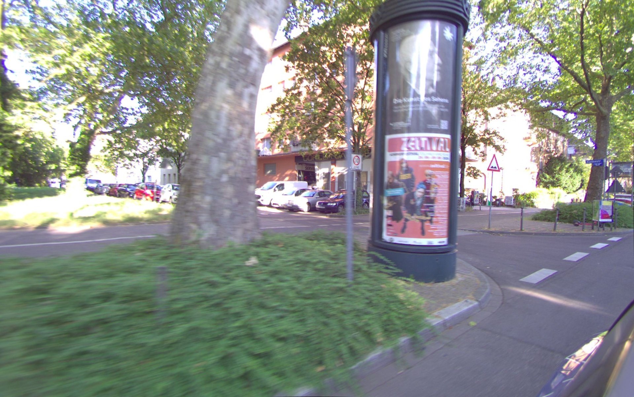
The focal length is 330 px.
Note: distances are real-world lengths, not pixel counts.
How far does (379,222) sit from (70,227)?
9163mm

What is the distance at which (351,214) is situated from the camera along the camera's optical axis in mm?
3564

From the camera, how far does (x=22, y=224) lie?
915 centimetres

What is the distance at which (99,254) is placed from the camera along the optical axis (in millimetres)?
5126

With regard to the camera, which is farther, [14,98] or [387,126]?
[14,98]

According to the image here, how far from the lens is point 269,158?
36838 millimetres

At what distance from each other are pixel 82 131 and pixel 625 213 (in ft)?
111

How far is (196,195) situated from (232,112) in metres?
1.14

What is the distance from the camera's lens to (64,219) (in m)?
10.2

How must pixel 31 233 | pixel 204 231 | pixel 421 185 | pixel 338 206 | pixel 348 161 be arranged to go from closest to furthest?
pixel 348 161, pixel 204 231, pixel 421 185, pixel 31 233, pixel 338 206

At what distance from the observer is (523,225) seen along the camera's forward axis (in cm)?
1444

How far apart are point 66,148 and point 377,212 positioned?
1068 inches

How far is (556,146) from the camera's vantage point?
50.7m

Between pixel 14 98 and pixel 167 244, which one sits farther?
pixel 14 98

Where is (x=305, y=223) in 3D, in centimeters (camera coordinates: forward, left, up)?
(1280, 27, -109)

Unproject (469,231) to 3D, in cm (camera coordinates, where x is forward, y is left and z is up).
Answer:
(1283, -612, -137)

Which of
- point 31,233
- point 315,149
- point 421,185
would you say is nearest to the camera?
point 421,185

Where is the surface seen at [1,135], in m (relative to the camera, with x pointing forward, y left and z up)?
(17.67, 16.77, 3.05)

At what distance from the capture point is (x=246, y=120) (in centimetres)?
448

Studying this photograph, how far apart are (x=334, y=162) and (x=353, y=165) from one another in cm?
2606

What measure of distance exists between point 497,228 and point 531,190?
104ft

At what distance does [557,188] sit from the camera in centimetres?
4298

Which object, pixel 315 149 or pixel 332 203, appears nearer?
pixel 332 203
